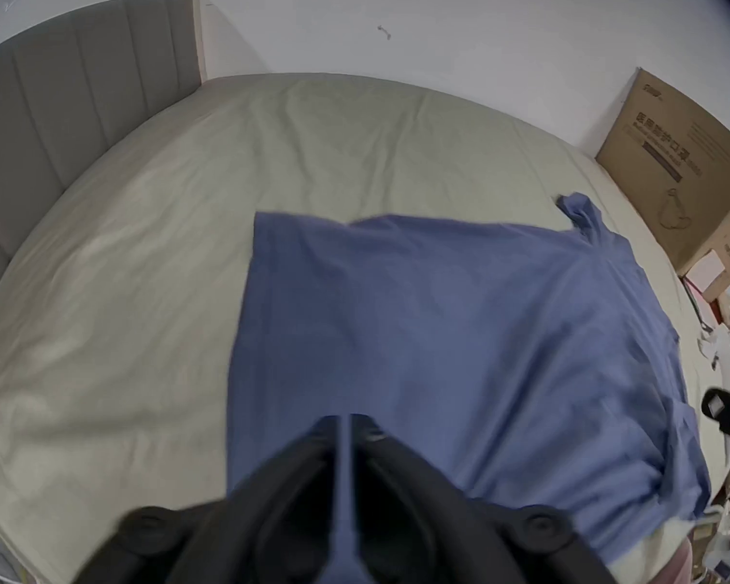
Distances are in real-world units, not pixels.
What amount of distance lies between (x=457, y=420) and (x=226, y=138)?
0.47 m

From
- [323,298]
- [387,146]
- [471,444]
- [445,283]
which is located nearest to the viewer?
[471,444]

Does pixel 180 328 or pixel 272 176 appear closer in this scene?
pixel 180 328

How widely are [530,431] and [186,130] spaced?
635 millimetres

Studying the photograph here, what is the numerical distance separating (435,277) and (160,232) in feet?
0.91

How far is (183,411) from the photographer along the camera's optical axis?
144mm

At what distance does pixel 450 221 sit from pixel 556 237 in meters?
0.16

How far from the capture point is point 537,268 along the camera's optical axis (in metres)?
0.26

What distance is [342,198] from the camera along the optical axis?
0.945 feet

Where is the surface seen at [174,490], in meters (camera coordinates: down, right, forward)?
(0.125, -0.118, 0.113)

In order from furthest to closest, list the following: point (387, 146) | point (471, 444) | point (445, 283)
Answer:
point (387, 146), point (445, 283), point (471, 444)

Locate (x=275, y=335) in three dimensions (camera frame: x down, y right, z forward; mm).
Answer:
(31, -64, 186)

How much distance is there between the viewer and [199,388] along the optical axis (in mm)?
156

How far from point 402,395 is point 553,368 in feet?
0.46

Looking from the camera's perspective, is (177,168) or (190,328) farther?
(177,168)

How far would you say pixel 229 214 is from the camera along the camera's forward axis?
25.2cm

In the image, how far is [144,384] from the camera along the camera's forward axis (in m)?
0.15

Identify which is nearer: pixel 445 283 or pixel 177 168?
pixel 445 283

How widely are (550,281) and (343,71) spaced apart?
2.791ft

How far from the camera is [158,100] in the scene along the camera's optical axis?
0.46 metres

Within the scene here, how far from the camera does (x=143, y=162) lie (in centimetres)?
30.7

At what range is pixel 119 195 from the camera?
25.8 cm

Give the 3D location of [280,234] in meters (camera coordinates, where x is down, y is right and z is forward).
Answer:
(-0.054, -0.076, 0.241)
